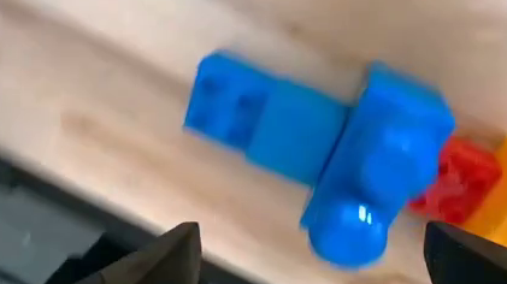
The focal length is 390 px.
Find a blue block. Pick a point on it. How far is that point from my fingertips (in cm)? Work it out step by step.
Where the fingertips would meet: pixel (317, 238), depth ≈ 10.9 cm
Blue block: pixel (381, 171), depth ≈ 12.1 cm
Forward = object depth - fingertip depth = 12.1 - 10.9 = 1.2 cm
Right of the fingertips ≈ 2.1 cm
Down from the fingertips ≈ -1.9 cm
Straight-line distance = √(forward² + right² + down²) = √(1.2² + 2.1² + (-1.9)²) = 3.1 cm
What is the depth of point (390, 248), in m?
0.200
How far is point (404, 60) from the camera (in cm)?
15.6
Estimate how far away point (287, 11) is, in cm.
15.5
